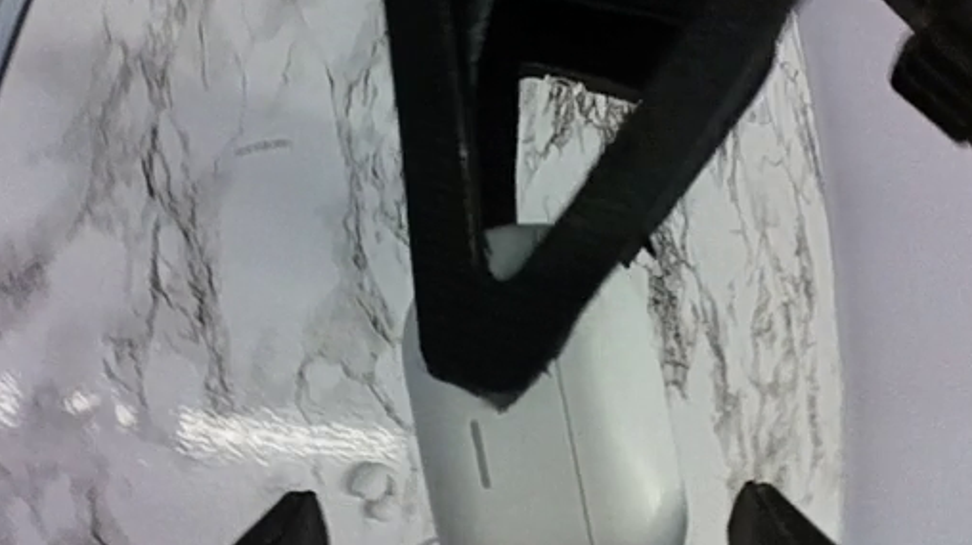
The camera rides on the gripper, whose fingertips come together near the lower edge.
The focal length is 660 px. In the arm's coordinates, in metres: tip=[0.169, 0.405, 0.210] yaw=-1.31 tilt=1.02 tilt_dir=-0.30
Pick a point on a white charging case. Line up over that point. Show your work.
White charging case: at (559, 505)
Spot straight below the gripper: (530, 529)
Gap right in the image ~ -0.005 m, ignoring height (the point only appears right of the landing spot because of the viewpoint)
Gap up in the image ~ 0.005 m
Image right, in the arm's axes = (cos(yaw), sin(yaw)) = (cos(-1.31), sin(-1.31)) = (0.258, -0.966)
Image up, in the arm's axes = (-sin(yaw), cos(yaw)) = (0.966, 0.258)
Move = gap right * image right + gap up * image up = -0.005 * (0.258, -0.966) + 0.005 * (0.966, 0.258) = (0.004, 0.006) m
Target = tip + move = (0.169, 0.405) + (0.004, 0.006) = (0.173, 0.411) m
Length of the move = sqrt(0.004**2 + 0.006**2) = 0.007 m
Already lined up (within 0.02 m)? 0.007 < 0.02, so yes
